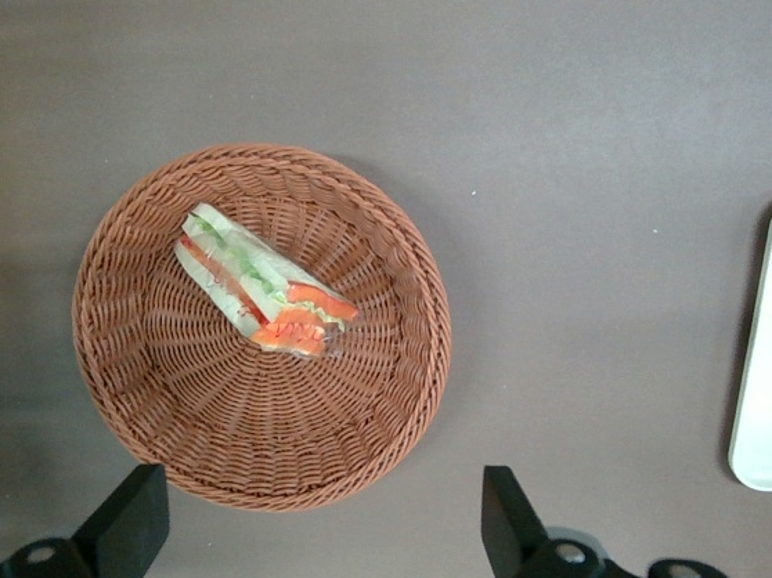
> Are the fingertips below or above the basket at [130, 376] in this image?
below
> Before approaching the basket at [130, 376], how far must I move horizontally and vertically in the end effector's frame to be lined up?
left 186 mm, then down 58 mm
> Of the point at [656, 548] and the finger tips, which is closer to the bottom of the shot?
the point at [656, 548]
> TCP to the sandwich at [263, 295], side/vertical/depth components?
left 53 mm, then up 27 mm, then forward 181 mm
